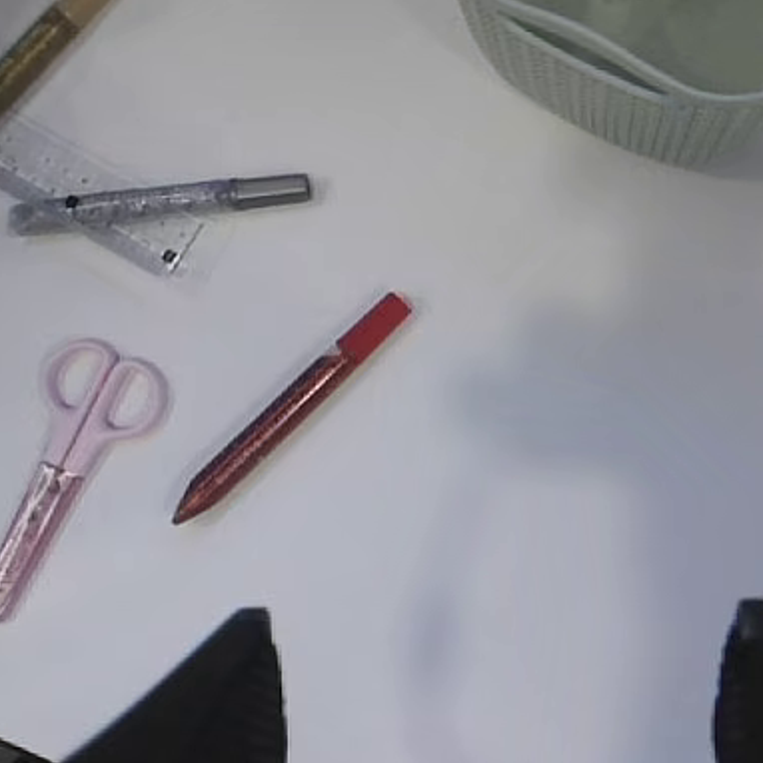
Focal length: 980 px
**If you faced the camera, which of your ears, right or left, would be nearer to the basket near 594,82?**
Left

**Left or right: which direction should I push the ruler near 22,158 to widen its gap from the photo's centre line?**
Left

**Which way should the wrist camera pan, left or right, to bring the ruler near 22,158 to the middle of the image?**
Left

